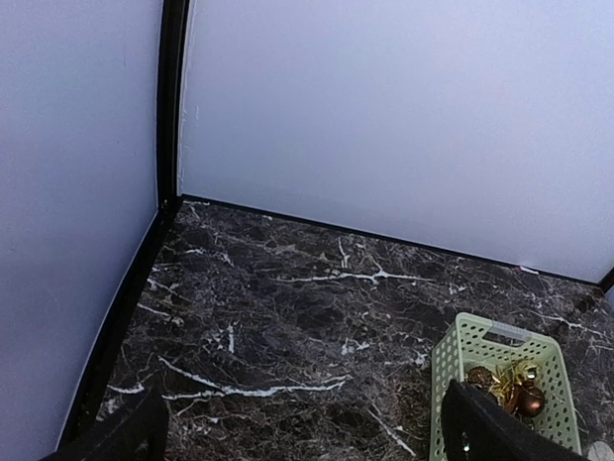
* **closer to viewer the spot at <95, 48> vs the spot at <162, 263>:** spot at <95, 48>
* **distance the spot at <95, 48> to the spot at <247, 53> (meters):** 0.24
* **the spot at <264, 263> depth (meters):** 0.51
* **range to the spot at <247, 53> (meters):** 0.44
